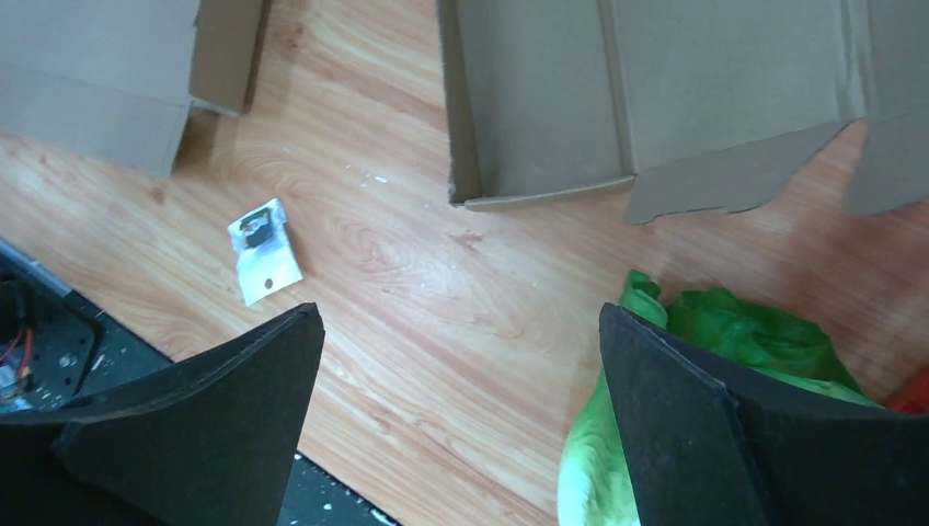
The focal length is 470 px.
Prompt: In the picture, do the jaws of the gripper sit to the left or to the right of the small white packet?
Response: right

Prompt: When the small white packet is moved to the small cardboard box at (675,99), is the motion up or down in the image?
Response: up

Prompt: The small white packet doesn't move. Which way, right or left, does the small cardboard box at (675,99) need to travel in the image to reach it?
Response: left

